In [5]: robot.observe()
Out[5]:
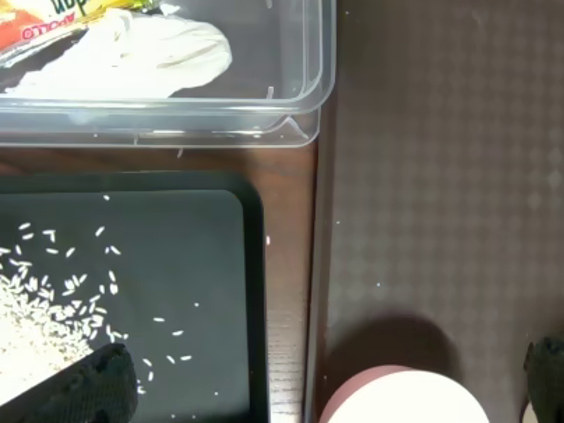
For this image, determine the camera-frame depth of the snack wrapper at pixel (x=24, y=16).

27.6 cm

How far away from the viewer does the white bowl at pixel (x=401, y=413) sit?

27.5 cm

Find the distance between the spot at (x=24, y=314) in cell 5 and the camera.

29.2 cm

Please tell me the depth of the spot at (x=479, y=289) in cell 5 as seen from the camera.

32.9 cm

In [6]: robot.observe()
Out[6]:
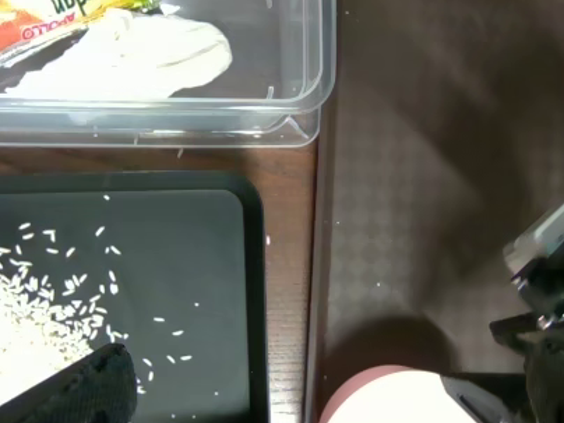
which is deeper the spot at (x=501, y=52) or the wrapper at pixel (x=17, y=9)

the spot at (x=501, y=52)

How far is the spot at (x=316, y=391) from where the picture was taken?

31.3 cm

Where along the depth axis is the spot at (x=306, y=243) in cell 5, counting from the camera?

31.4 cm

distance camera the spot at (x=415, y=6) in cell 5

32.5 cm

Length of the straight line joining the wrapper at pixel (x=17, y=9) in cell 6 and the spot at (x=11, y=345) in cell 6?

19.9 cm

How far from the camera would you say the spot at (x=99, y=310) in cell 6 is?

29.7 cm

